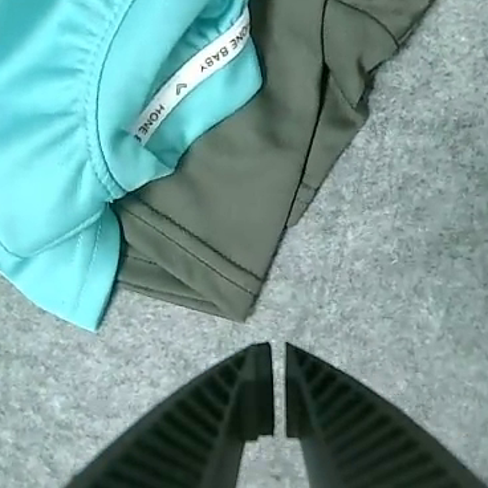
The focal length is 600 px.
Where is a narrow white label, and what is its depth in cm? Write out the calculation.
Position in the image: (227, 45)
Edges: (134, 133), (248, 22)
Apparent span = √((248 - 134)² + (133 - 22)²) = 159 px
Actual span ≈ 6.0 cm
Distance = focal length · actual span / apparent span = 600 · 6.0 / 159 = 22.6 cm
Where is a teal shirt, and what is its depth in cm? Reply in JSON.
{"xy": [72, 32], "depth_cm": 20.5}
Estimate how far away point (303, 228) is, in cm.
24.5
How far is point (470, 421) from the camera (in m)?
0.235
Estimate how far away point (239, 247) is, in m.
0.242
